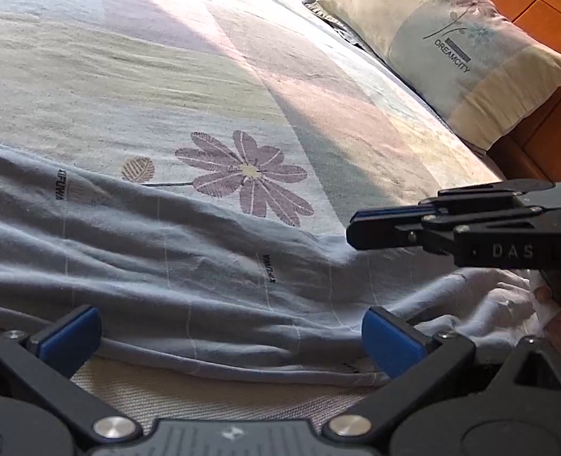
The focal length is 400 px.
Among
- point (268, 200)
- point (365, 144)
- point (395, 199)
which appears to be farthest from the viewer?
point (365, 144)

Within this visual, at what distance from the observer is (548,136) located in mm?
800

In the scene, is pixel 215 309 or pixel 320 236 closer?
pixel 215 309

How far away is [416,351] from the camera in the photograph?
10.6 centimetres

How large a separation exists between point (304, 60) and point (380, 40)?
0.473m

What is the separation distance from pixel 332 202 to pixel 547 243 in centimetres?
18.9

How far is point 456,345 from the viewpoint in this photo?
90mm

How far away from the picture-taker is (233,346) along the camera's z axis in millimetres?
175

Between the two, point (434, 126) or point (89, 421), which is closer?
point (89, 421)

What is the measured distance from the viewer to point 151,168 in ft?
0.784

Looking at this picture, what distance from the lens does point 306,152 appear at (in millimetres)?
357

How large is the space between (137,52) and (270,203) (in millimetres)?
202

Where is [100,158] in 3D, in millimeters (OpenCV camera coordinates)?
(-106, -41, 219)

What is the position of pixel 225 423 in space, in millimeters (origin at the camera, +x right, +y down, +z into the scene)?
(-9, 33, 62)

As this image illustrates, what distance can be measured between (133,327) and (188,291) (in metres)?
0.035

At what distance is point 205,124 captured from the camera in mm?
309

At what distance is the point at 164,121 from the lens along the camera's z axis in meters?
0.283

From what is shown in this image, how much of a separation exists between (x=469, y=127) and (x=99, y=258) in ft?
2.758

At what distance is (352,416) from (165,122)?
0.262 metres

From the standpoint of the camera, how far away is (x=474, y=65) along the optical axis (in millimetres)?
757

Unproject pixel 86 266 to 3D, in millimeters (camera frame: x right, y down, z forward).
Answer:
(-85, 18, 161)

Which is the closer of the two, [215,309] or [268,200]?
[215,309]

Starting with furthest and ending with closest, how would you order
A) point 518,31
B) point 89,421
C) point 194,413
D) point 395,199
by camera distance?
point 518,31, point 395,199, point 194,413, point 89,421
